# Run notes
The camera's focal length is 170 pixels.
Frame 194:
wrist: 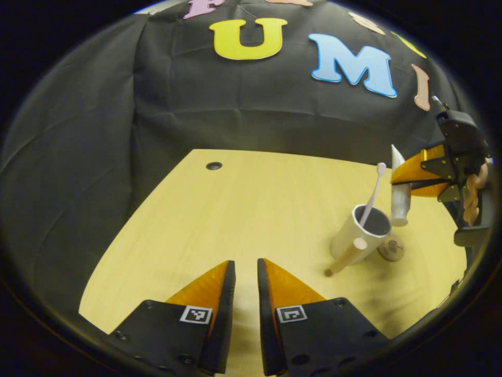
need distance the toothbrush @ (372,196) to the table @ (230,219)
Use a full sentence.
Between the toothbrush @ (372,196) and the table @ (230,219), the distance is 12.3 inches.
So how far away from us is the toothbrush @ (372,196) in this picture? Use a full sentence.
In this image, the depth of the toothbrush @ (372,196) is roughly 10.0 inches.
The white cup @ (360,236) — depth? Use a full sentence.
The depth of the white cup @ (360,236) is 8.8 inches.
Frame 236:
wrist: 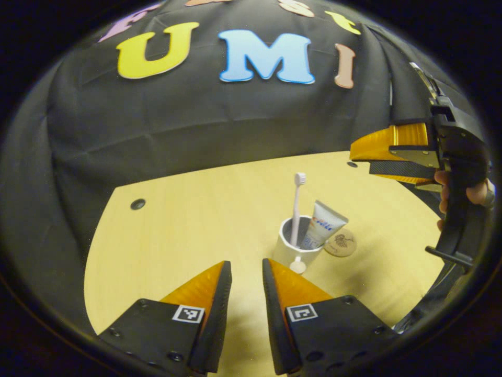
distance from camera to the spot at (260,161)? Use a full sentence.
From the lens, the spot at (260,161) is about 28.7 inches away.
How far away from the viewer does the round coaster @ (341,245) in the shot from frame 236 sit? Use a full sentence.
The camera's distance to the round coaster @ (341,245) in the shot from frame 236 comes out to 13.4 inches.
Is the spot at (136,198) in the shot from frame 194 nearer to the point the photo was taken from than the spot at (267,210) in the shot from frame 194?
no
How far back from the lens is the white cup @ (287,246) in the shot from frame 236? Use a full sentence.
From the lens, the white cup @ (287,246) in the shot from frame 236 is about 9.6 inches away.
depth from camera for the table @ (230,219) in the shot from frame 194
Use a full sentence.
As far as I can tell, the table @ (230,219) in the shot from frame 194 is 14.9 inches from the camera.
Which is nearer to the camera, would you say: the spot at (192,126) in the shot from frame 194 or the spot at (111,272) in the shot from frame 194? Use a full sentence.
Comparing how far the spot at (192,126) in the shot from frame 194 and the spot at (111,272) in the shot from frame 194 are from the camera, the nearer is the spot at (111,272) in the shot from frame 194.
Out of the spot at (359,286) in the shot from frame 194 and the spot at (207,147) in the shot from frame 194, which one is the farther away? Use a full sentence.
From the camera's viewpoint, the farther of the spot at (359,286) in the shot from frame 194 and the spot at (207,147) in the shot from frame 194 is the spot at (207,147) in the shot from frame 194.
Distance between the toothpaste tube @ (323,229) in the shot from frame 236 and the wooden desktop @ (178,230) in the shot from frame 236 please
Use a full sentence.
Going straight from the toothpaste tube @ (323,229) in the shot from frame 236 to the wooden desktop @ (178,230) in the shot from frame 236 covers 13.6 inches.
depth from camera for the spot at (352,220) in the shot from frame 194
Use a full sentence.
The spot at (352,220) in the shot from frame 194 is at a depth of 9.9 inches.
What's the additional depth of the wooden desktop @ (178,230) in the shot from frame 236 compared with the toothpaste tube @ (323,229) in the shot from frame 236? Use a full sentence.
The wooden desktop @ (178,230) in the shot from frame 236 sits deeper in the scene than the toothpaste tube @ (323,229) in the shot from frame 236, by 7.4 inches.
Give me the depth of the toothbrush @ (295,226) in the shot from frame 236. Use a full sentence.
As far as I can tell, the toothbrush @ (295,226) in the shot from frame 236 is 11.1 inches from the camera.
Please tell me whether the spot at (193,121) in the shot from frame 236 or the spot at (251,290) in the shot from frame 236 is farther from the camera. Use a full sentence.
In terms of distance to the camera, between the spot at (193,121) in the shot from frame 236 and the spot at (251,290) in the shot from frame 236 the larger belongs to the spot at (193,121) in the shot from frame 236.
